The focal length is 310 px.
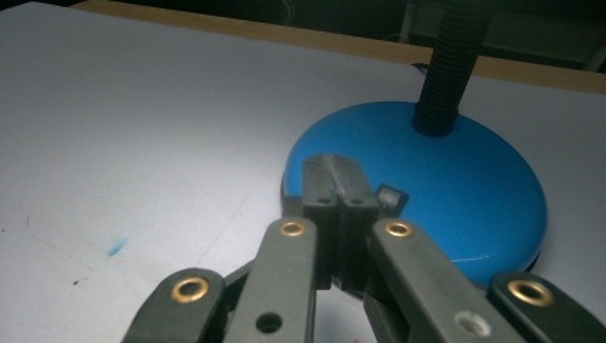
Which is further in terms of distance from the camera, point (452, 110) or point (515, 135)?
point (515, 135)

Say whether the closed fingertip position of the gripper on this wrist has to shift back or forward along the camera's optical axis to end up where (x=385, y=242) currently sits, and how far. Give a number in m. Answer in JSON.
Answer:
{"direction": "back", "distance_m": 0.047}

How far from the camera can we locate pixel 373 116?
20.5 centimetres

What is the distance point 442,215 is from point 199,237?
0.414 ft

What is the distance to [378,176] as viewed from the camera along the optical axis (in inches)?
6.53

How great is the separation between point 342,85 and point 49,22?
415 millimetres

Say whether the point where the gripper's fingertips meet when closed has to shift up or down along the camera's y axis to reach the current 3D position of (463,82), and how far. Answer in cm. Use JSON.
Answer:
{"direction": "up", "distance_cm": 5.5}

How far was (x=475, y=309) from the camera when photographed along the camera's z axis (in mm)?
48

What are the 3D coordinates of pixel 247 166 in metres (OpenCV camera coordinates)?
(-0.037, -0.003, 0.211)

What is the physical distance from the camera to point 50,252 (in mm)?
166

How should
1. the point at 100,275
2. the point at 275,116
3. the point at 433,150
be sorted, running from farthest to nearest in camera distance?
the point at 275,116 → the point at 433,150 → the point at 100,275

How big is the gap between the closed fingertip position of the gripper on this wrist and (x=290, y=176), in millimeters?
62

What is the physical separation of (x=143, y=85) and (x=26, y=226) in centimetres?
16.1

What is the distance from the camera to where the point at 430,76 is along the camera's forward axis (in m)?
0.172

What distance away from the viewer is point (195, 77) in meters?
0.301

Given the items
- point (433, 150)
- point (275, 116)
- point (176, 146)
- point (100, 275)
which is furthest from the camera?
point (275, 116)

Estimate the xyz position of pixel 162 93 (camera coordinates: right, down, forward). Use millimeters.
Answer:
(-127, -70, 281)

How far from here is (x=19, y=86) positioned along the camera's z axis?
0.965ft

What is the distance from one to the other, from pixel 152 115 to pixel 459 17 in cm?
22.9

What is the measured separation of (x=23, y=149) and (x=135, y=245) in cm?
14.2

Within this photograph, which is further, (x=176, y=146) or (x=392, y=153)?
(x=176, y=146)

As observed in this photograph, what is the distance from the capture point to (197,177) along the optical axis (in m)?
0.204

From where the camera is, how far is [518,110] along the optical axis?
252mm

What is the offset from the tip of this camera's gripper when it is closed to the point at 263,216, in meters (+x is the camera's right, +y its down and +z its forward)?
(-0.031, 0.020, 0.068)

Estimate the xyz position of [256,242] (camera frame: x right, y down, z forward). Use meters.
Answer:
(-0.025, 0.038, 0.168)

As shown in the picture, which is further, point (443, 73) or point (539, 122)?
point (539, 122)
